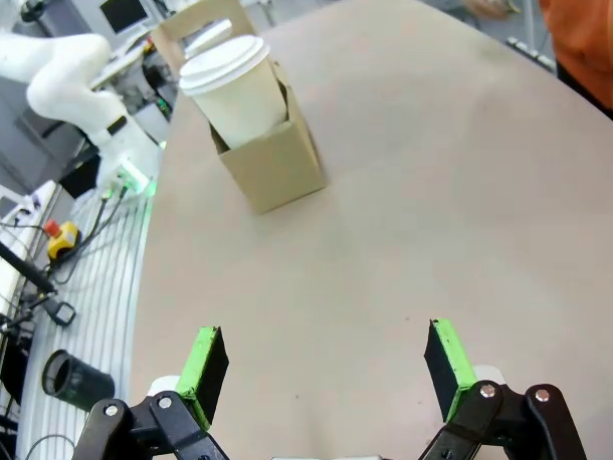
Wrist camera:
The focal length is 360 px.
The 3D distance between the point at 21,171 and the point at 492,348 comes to four hundred sixty-nine centimetres.
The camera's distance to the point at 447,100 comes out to forty-two centimetres.
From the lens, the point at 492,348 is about twenty-three centimetres away.
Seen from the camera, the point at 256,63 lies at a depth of twenty-nine centimetres.
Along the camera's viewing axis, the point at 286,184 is thirty-nine centimetres out.
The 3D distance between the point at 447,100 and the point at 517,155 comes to thirteen centimetres.
